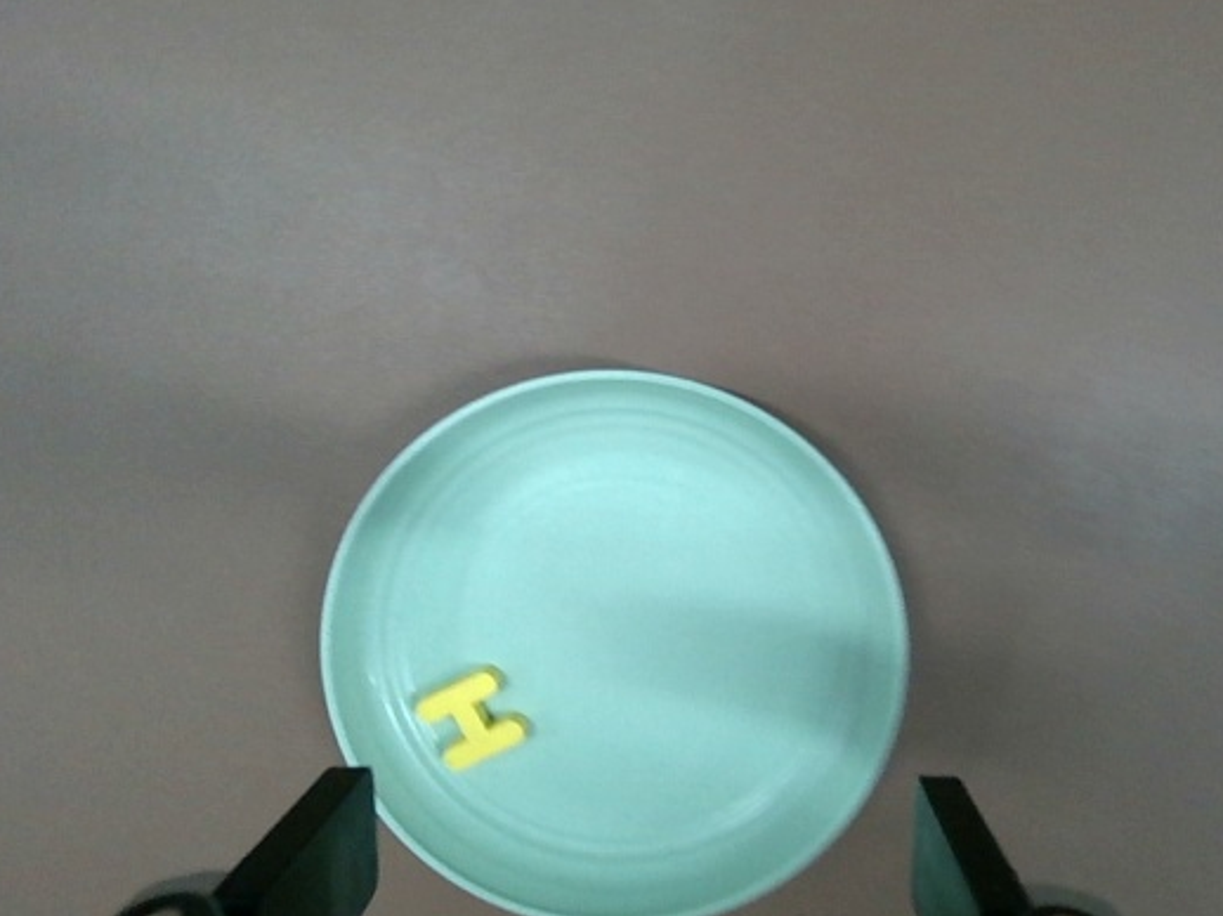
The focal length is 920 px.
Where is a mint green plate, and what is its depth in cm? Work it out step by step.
Location: (631, 541)
Edge pixels: (322, 650), (905, 650)
Size in pixels = 905 − 322 = 583 px
Real size ≈ 19.8 cm
Distance = focal length × real size ÷ size in pixels = 920 × 19.8 ÷ 583 = 31.2 cm
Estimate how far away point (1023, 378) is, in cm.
32.6
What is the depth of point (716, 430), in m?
0.314
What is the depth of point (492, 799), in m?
0.339
